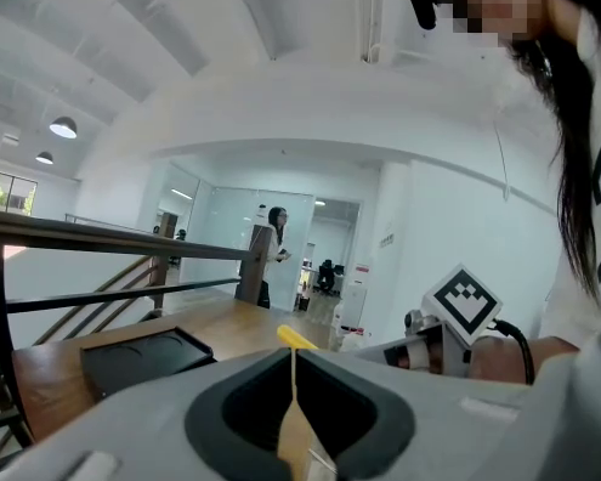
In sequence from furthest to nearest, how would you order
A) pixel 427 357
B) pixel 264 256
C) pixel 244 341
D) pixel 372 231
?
pixel 372 231 → pixel 264 256 → pixel 244 341 → pixel 427 357

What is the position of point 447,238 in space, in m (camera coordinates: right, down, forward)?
(1.230, -0.037, 1.316)

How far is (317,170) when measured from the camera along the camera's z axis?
3.449 m

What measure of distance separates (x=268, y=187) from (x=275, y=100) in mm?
1935

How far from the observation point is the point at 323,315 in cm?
351.5

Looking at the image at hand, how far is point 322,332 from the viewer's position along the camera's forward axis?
80.8 centimetres

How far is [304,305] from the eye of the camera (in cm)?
364.5

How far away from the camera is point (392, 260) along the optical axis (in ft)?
5.333

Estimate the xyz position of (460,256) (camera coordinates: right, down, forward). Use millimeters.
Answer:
(1352, 110, 1269)

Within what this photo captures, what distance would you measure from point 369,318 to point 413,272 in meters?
0.877

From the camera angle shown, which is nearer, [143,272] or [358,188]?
[143,272]

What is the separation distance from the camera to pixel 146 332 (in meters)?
0.408

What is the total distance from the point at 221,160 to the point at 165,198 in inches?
59.52

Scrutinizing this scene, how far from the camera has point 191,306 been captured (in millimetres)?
2378

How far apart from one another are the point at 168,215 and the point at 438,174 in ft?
9.658

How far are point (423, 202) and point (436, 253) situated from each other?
0.441 m

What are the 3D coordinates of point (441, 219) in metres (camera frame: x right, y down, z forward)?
(1.188, -0.200, 1.347)

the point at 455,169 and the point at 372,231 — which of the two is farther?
the point at 372,231

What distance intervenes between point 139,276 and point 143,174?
6.169 feet

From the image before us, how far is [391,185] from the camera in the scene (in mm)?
2211

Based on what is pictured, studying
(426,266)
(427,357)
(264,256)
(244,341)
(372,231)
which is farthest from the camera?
(372,231)

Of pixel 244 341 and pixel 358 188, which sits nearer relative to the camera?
pixel 244 341

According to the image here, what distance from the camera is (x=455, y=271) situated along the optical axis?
158 mm
